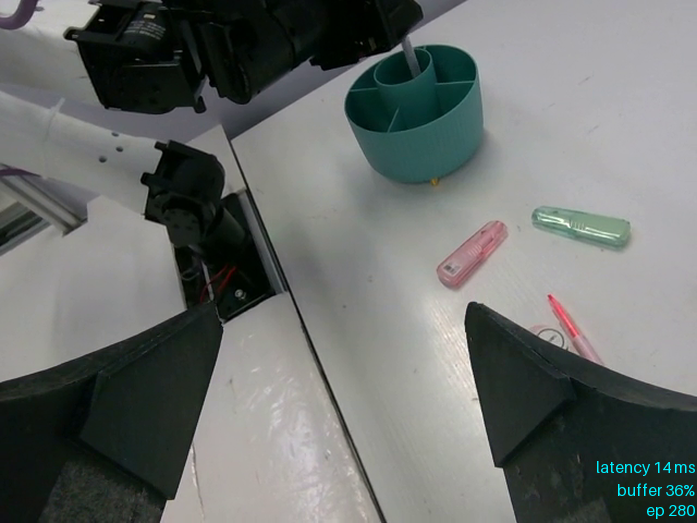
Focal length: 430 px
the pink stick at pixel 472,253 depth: 0.418 m.
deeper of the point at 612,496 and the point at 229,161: The point at 229,161.
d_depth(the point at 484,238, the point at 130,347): 0.325 m.
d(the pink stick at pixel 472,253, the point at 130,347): 0.359 m.
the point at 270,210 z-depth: 0.574 m.
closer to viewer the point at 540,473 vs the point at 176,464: The point at 540,473.
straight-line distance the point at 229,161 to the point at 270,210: 0.147 m.
